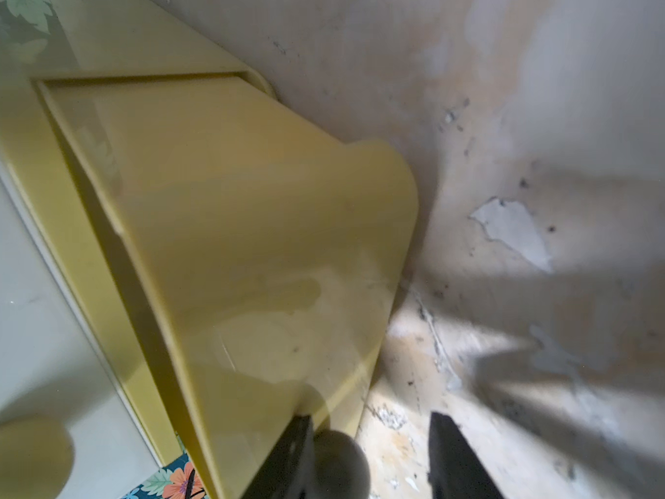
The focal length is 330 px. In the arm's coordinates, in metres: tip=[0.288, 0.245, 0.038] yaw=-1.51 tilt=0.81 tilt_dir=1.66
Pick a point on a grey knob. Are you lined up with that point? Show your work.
Grey knob: at (336, 484)
Spot straight below the gripper: (424, 375)
Error right in the image ~ -0.001 m
Error up in the image ~ -0.014 m
Image right, in the arm's axes = (cos(yaw), sin(yaw)) = (cos(-1.51), sin(-1.51)) = (0.061, -0.998)
Image up, in the arm's axes = (-sin(yaw), cos(yaw)) = (0.998, 0.061)
Move = error right * image right + error up * image up = -0.001 * (0.061, -0.998) + (-0.014) * (0.998, 0.061) = (-0.014, 0.000) m
Goal = tip + move = (0.288, 0.245) + (-0.014, 0.000) = (0.274, 0.245) m
Distance to move = sqrt((-0.014)**2 + 0.000**2) = 0.014 m
Lined up (within 0.02 m)? 0.014 < 0.02, so yes
